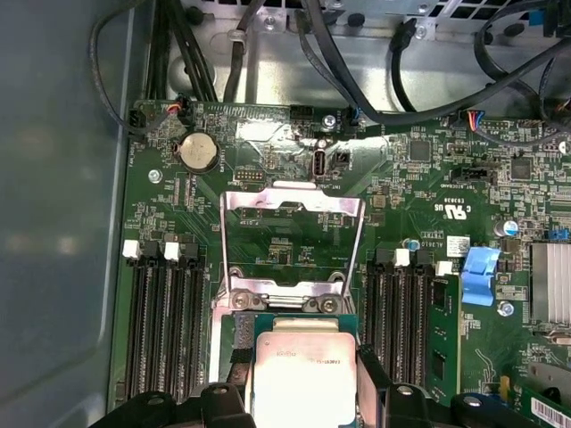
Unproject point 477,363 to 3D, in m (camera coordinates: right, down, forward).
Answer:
(0.105, 0.079, 0.189)

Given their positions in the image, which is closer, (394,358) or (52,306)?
(52,306)

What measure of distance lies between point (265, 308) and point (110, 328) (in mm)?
82

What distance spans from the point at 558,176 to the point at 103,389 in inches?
10.83

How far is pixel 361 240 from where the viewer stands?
19.4 centimetres

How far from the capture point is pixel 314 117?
7.88 inches

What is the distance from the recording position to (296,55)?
0.711 feet

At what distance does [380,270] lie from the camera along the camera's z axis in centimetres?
17.9

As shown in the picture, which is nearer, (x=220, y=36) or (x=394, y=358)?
(x=394, y=358)

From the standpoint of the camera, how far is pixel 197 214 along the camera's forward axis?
19.3cm

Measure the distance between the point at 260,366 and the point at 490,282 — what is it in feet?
0.441

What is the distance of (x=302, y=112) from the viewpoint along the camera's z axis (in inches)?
7.71

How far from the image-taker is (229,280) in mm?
184

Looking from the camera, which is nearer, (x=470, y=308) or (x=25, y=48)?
(x=25, y=48)

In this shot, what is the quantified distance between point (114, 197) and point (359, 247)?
5.25 inches

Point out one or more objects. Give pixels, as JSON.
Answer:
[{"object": "cpu cover", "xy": [293, 198]}]

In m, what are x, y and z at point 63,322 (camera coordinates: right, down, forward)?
(-0.092, 0.044, 0.147)

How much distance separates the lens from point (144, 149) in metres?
0.196
